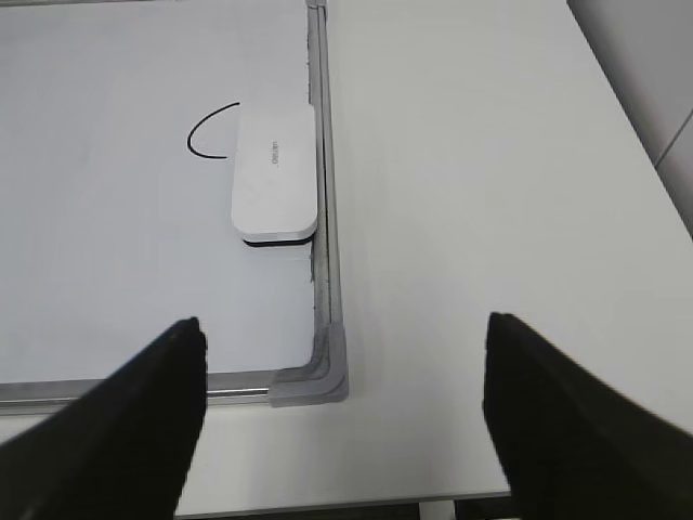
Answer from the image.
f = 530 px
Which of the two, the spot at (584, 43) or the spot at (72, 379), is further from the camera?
the spot at (584, 43)
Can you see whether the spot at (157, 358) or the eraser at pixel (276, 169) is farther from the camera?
the eraser at pixel (276, 169)
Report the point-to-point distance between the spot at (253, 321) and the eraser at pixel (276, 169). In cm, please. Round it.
12 cm
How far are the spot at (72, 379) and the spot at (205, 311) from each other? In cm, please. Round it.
9 cm
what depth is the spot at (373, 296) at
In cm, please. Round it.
38 cm
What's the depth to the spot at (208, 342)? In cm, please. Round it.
35 cm
